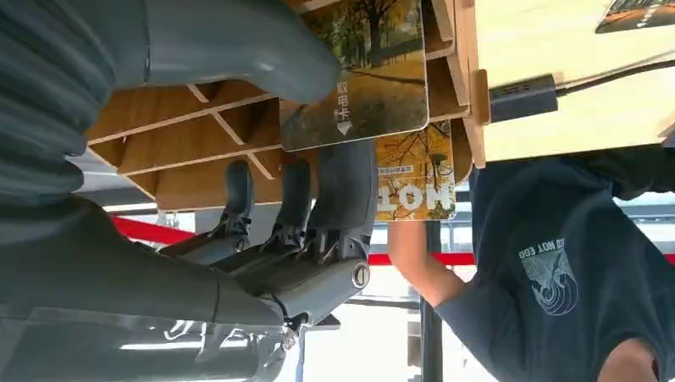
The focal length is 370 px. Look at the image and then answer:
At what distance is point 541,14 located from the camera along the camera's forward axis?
9.59 inches

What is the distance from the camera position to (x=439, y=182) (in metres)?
0.150

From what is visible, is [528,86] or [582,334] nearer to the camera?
[528,86]

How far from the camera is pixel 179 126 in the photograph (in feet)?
0.631

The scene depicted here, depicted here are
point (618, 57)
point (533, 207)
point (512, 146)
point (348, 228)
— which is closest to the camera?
point (348, 228)

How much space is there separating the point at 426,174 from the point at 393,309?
9.267 feet

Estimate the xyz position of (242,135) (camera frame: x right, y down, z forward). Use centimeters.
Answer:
(-4.4, -2.6, 16.8)

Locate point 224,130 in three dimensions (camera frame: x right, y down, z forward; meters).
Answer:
(-0.055, -0.030, 0.177)

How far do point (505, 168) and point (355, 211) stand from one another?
684mm

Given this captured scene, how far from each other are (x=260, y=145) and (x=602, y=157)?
74.6cm

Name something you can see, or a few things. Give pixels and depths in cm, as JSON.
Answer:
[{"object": "card", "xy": [357, 72], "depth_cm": 11.8}]

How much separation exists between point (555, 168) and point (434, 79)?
0.671m

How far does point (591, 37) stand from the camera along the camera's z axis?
26.7cm

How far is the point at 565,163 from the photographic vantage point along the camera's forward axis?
692 mm

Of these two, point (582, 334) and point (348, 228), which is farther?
point (582, 334)

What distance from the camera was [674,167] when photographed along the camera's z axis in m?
0.680

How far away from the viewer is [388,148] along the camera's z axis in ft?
0.517

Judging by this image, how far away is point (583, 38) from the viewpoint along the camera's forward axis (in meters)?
0.269
